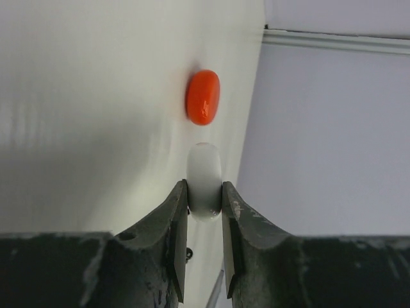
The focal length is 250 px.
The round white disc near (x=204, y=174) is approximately 0.7 inches in width.
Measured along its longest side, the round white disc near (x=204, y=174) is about 1.7 inches.
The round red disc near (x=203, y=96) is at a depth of 8.1 inches.
